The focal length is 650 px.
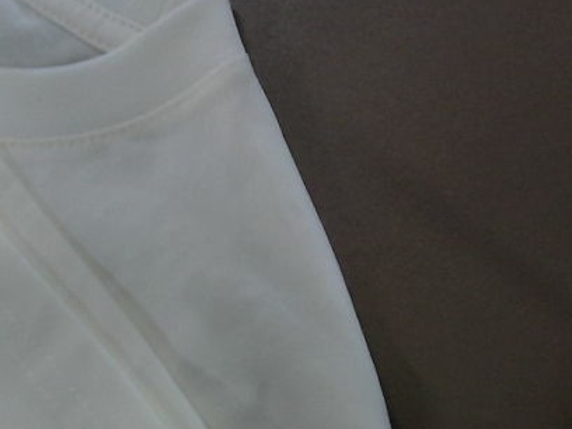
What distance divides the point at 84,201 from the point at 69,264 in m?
0.02

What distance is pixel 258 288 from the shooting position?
0.17 meters

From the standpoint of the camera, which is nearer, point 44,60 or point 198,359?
point 198,359

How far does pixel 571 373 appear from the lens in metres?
0.16

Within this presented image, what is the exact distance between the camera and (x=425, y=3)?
180mm

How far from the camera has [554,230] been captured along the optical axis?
0.17 m

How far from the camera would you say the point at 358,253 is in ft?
0.56

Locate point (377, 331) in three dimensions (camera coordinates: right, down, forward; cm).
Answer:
(2.4, 3.0, 16.5)

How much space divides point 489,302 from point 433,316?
0.01m

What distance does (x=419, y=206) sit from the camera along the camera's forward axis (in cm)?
17.0

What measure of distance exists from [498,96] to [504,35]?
1.7 cm

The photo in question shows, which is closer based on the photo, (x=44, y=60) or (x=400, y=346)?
(x=400, y=346)

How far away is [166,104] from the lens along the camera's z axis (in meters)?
0.18

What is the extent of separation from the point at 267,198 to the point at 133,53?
56 mm

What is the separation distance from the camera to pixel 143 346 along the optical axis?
169mm

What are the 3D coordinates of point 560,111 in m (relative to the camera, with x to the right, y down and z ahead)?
(0.072, -0.027, 0.170)

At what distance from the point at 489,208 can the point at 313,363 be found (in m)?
0.06

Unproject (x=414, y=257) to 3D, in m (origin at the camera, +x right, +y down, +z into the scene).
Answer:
(0.033, 0.011, 0.167)

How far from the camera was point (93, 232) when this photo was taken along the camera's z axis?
176mm

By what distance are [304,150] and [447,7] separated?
0.06 m
